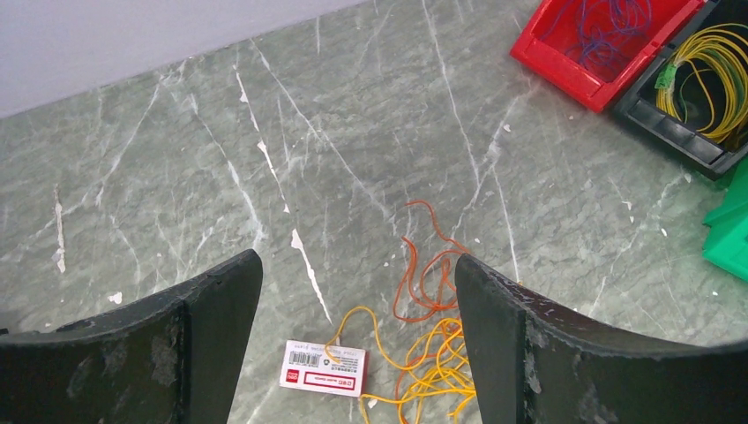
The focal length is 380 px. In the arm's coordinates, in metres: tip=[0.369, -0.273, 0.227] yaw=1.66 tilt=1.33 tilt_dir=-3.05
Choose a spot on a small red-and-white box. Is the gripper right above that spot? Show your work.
Small red-and-white box: pixel (312, 373)
Going straight down, the gripper lands at: (368, 336)
Error right in the picture: about -0.046 m
Error up in the picture: about -0.032 m
Picture right, in the arm's axes = (cos(yaw), sin(yaw)) = (cos(1.66), sin(1.66)) = (-0.089, 0.996)
Picture up, in the arm's axes = (-sin(yaw), cos(yaw)) = (-0.996, -0.089)
Move = error right * picture right + error up * picture up = -0.046 * (-0.089, 0.996) + (-0.032) * (-0.996, -0.089) = (0.036, -0.043) m
Target = tip + move = (0.369, -0.273) + (0.036, -0.043) = (0.405, -0.316) m
Distance to move = sqrt(0.036^2 + (-0.043)^2) = 0.056 m
Lined up (within 0.02 m)? 0.056 >= 0.02, so no
